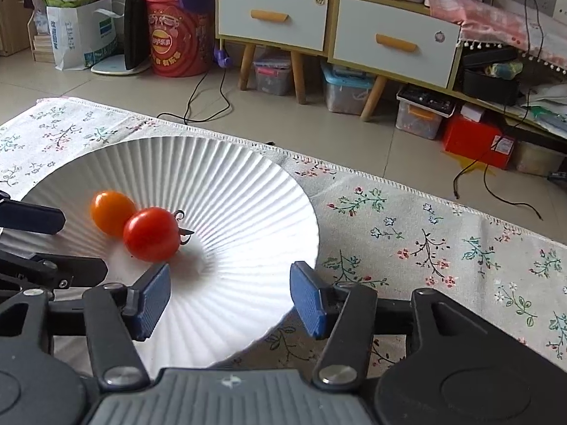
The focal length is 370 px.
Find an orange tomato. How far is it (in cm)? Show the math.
Pixel: (112, 212)
Endpoints: (101, 231), (121, 192)
Apparent size = √((121 − 101)² + (231 − 192)²) = 44 px
Real size ≈ 3.0 cm
Distance = focal length × real size ÷ apparent size = 370 × 3.0 ÷ 44 = 25.2 cm
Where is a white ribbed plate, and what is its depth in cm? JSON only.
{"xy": [261, 180], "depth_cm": 26.5}
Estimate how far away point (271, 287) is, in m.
0.191
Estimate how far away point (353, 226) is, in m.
0.278
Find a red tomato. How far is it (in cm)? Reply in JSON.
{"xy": [151, 234], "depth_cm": 22.4}
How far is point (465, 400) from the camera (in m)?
0.040
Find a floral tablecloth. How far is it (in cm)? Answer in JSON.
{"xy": [452, 244], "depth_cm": 25.9}
